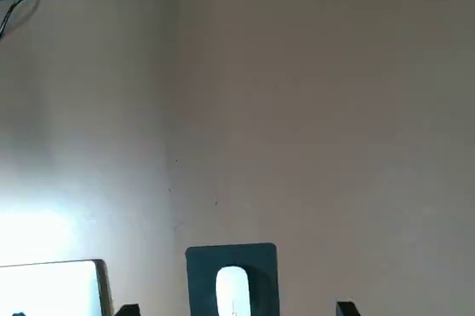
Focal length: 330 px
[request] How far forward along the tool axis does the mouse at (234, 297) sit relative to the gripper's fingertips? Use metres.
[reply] 0.406
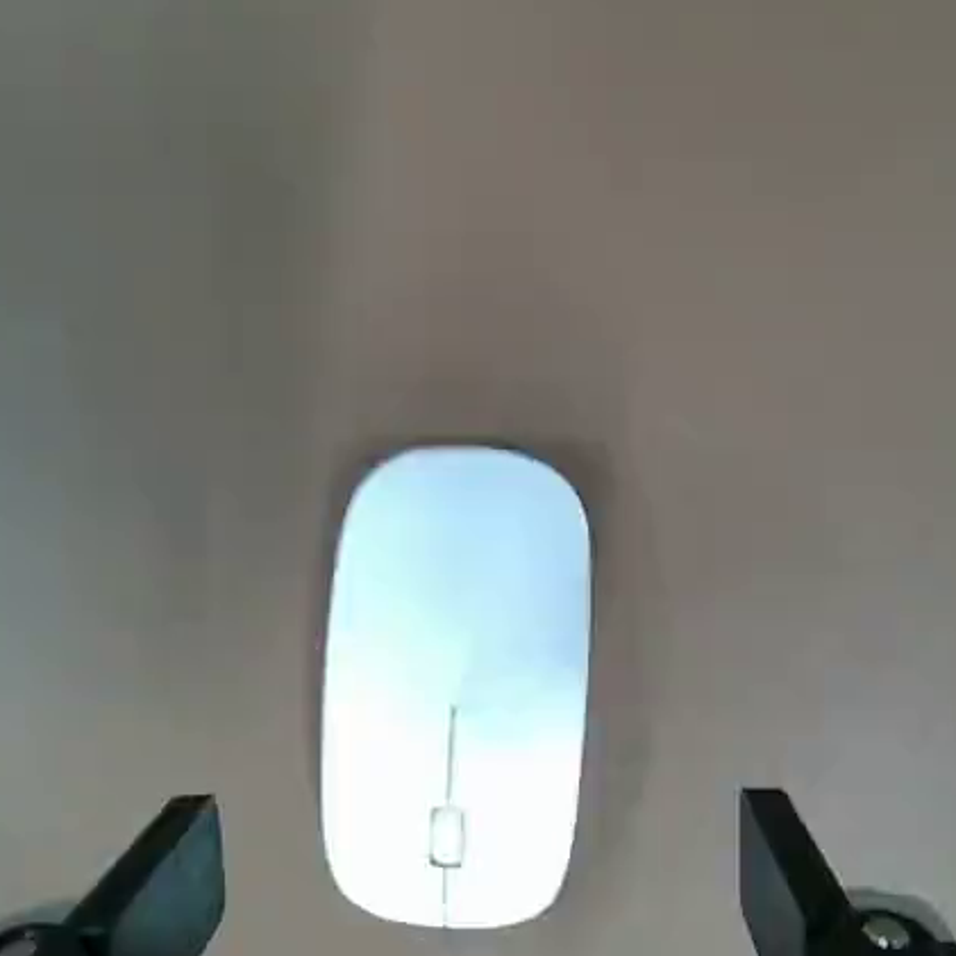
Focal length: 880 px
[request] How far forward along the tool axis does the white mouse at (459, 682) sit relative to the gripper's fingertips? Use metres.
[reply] 0.044
